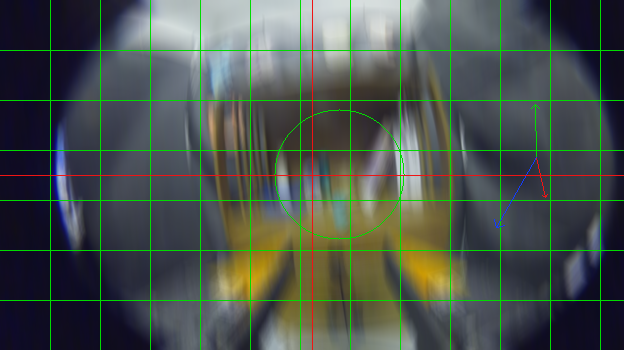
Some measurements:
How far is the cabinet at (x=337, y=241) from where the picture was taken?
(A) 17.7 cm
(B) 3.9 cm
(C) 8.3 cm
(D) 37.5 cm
(D)
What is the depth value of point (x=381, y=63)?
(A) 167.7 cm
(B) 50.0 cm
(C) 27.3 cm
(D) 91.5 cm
(D)
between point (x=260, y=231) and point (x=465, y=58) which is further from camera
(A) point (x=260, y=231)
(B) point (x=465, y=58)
(B)
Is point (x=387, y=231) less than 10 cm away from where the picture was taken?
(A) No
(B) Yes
(A)
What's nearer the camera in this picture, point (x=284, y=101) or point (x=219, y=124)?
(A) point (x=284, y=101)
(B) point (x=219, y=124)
(B)
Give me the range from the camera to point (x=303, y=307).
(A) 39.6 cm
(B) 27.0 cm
(A)
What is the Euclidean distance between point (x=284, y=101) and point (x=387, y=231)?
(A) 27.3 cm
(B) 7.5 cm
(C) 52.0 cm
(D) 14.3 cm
(C)
